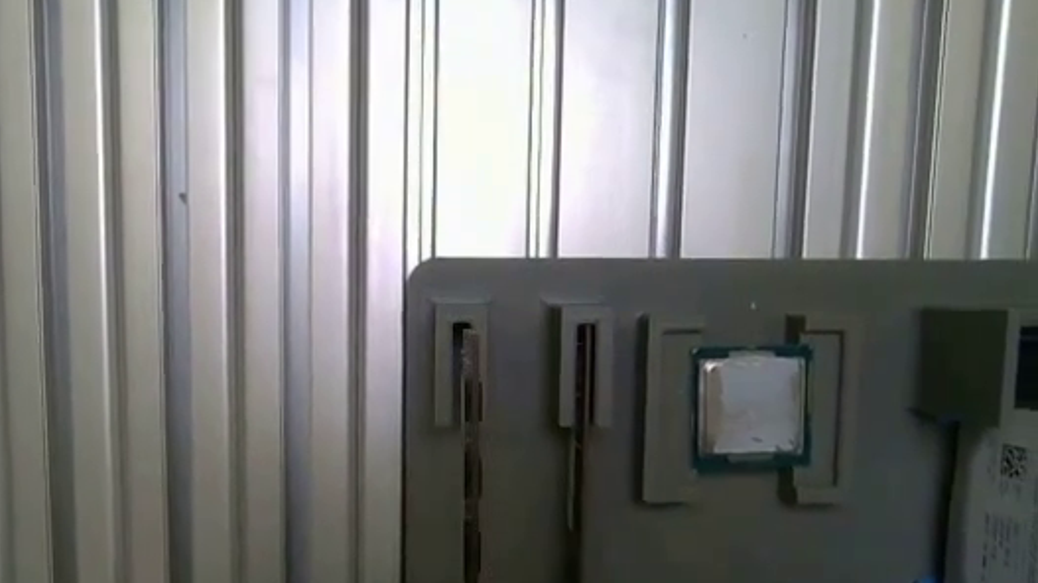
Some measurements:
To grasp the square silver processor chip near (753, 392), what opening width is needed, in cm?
3.1 cm or so.
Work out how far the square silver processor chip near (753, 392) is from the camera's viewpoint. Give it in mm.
About 230 mm.
